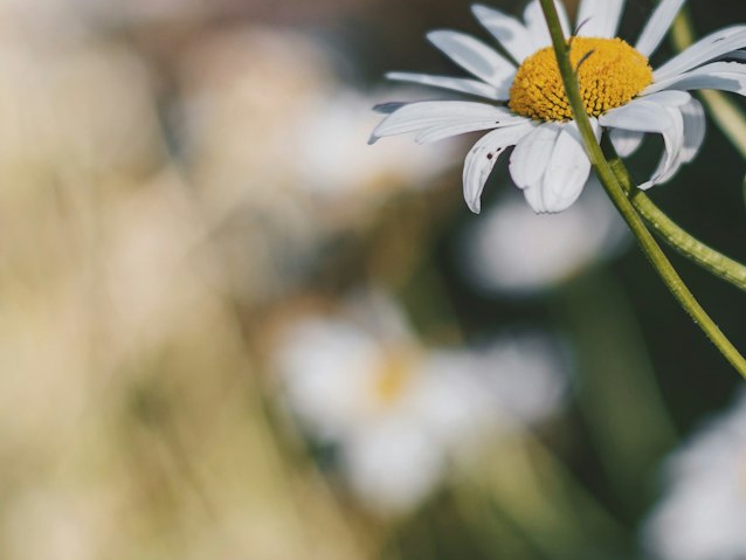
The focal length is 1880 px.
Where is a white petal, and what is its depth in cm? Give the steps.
Pixel: (439, 119)
Opposite edges: (378, 126), (512, 113)
Size in the image = √((512 − 378)² + (126 − 113)²) = 135 px
True size ≈ 1.6 cm
Depth = focal length × true size ÷ size in the image = 1880 × 1.6 ÷ 135 = 22.3 cm
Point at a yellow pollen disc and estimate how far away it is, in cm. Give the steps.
Pixel: (593, 78)
Opposite edges: (509, 95), (647, 63)
Size in the image = √((647 − 509)² + (95 − 63)²) = 142 px
True size ≈ 1.8 cm
Depth = focal length × true size ÷ size in the image = 1880 × 1.8 ÷ 142 = 23.8 cm
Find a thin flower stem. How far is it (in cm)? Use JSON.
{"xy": [734, 355], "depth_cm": 20.8}
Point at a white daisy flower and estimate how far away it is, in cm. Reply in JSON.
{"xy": [603, 81], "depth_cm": 23.0}
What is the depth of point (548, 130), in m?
0.228
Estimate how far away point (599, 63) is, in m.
0.234
